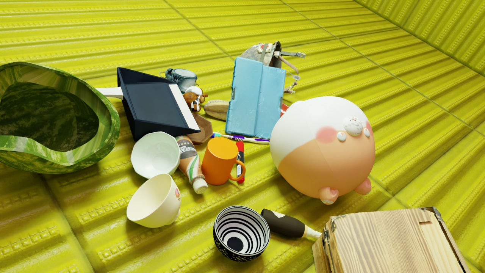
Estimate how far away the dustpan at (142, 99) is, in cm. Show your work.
Edges: (97, 89), (200, 131)
True size ≈ 28.7 cm
Size in pixels = √((200 − 97)² + (131 − 89)²) = 111 px
Focal length ≈ 350 px
Distance = focal length × true size / size in pixels = 350 × 28.7 / 111 = 90.5 cm
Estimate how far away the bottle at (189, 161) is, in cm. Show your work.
Edges: (181, 135), (198, 194)
True size ≈ 15.1 cm
Size in pixels = √((198 − 181)² + (194 − 135)²) = 61 px
Distance = focal length × true size / size in pixels = 350 × 15.1 / 61 = 86.6 cm
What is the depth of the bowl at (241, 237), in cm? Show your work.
Edges: (212, 233), (270, 233)
True size ≈ 12.3 cm
Size in pixels = 270 − 212 = 58 px
Distance = focal length × true size / size in pixels = 350 × 12.3 / 58 = 74.2 cm
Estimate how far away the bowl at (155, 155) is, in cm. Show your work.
Edges: (130, 155), (180, 155)
True size ≈ 11.9 cm
Size in pixels = 180 − 130 = 50 px
Distance = focal length × true size / size in pixels = 350 × 11.9 / 50 = 83.3 cm
